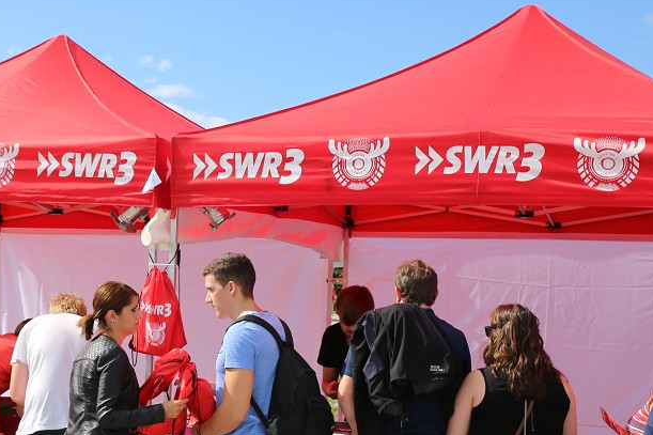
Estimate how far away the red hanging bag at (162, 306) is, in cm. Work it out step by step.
Opposite edges: (165, 270), (148, 355)
Real span ≈ 38.0 cm
Span in pixels = √((165 - 148)² + (355 - 270)²) = 87 px
Focal length ≈ 830 px
Distance from the camera = focal length · real span / span in pixels = 830 · 38.0 / 87 = 362.5 cm
